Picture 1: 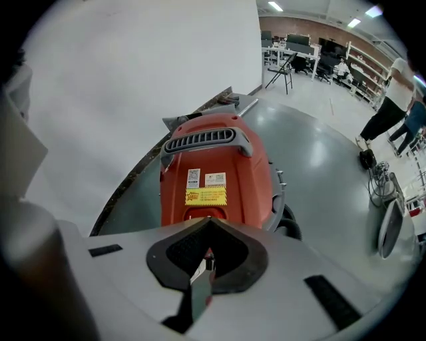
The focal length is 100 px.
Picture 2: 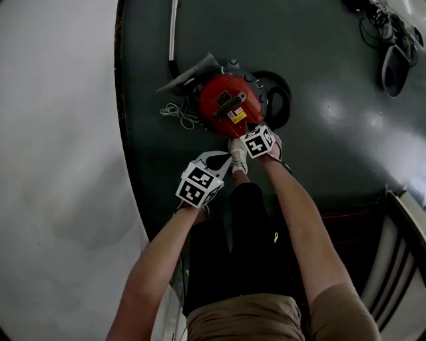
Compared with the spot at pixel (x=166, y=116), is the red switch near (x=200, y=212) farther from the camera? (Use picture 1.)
Nope
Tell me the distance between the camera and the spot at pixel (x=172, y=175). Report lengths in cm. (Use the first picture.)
15.4
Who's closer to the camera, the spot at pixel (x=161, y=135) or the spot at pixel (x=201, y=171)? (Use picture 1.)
spot at pixel (x=201, y=171)
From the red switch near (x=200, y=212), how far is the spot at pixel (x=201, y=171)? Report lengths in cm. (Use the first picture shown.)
5.6
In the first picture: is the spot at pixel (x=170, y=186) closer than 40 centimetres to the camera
Yep
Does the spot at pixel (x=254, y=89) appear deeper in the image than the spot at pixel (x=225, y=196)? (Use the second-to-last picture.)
Yep
